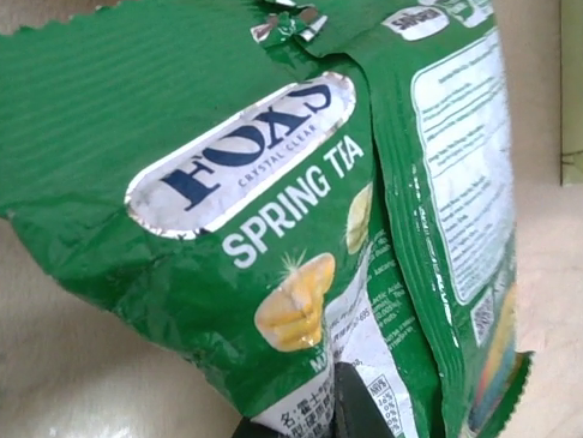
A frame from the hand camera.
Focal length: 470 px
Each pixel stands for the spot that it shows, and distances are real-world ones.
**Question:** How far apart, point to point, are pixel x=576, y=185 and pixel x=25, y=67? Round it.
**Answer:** 11 inches

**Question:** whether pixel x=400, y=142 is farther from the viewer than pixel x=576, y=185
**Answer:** no

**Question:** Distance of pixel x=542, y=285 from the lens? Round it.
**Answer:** 9 inches

